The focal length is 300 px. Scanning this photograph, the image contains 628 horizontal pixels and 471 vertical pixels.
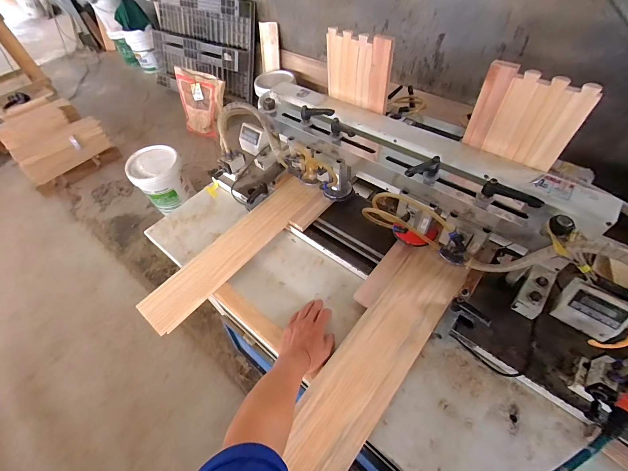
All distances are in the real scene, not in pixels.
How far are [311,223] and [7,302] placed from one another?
194.6 cm

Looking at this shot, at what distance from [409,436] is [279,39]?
8.156 ft

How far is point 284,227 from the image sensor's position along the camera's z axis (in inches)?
29.89

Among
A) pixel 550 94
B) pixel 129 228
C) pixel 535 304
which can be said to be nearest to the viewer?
pixel 550 94

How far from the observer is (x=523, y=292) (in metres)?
0.595

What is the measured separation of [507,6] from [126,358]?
90.49 inches

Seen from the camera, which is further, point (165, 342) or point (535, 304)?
point (165, 342)

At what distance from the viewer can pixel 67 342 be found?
4.823 feet

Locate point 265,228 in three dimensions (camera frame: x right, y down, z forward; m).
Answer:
(-0.122, -0.018, 0.754)

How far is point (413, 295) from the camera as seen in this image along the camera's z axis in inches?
24.42

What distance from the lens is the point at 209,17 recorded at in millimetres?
2310

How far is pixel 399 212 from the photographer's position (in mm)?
640

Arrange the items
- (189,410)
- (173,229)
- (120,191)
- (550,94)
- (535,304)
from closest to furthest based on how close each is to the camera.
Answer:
(550,94) → (535,304) → (173,229) → (189,410) → (120,191)

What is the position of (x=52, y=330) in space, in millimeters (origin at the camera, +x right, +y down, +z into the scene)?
(-1334, 485, 1519)

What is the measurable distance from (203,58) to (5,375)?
95.28 inches

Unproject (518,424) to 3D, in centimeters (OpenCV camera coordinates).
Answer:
(35.4, 32.7, 51.5)

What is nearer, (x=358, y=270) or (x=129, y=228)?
(x=358, y=270)

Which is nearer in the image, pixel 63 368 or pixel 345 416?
pixel 345 416

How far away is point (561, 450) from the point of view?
48.5cm

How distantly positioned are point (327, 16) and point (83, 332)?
2.256 m

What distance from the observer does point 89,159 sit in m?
2.082

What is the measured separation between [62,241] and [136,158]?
0.753 m

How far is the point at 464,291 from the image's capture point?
0.599 m
